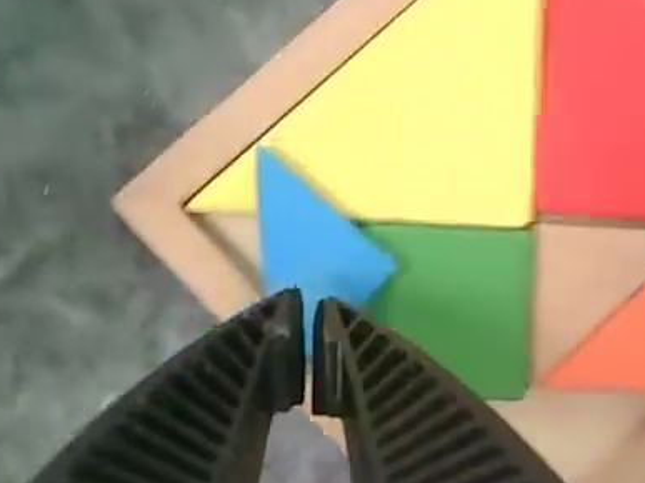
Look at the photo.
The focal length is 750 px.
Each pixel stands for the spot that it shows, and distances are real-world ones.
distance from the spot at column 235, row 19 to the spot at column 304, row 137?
0.031 m
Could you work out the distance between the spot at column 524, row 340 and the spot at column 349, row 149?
0.054 m
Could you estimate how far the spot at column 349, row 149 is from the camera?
0.150 m
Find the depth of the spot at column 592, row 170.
0.155 m
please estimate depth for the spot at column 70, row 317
0.161 m
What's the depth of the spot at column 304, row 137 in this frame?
0.150 m
